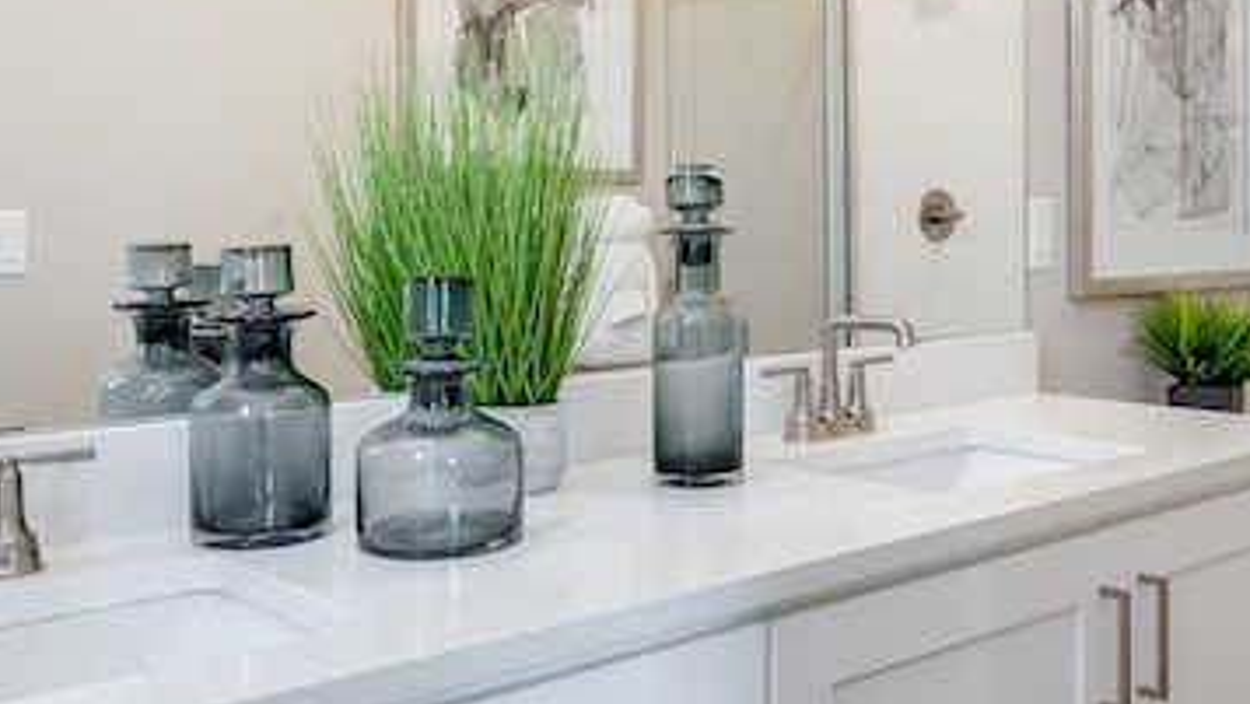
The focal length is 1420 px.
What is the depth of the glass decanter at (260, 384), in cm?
117.7
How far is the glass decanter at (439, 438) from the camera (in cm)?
116.1
